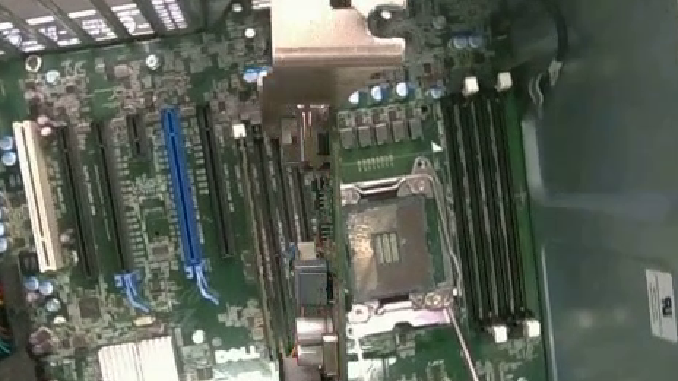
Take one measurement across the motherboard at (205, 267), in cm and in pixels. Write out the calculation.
Real size: about 30.9 cm
Edges: (23, 308), (525, 196)
Size in the image = sqrt((525 - 23)^2 + (308 - 196)^2) = 514 px
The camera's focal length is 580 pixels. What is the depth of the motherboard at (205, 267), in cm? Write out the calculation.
Depth = focal length * real size / size in the image = 580 * 30.9 / 514 = 34.9 cm
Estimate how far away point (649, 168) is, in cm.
23.2
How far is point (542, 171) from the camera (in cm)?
33.5
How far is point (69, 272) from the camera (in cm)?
34.1
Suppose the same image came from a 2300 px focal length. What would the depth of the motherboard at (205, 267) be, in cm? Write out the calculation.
Depth = focal length * real size / size in the image = 2300 * 30.9 / 514 = 138.3 cm
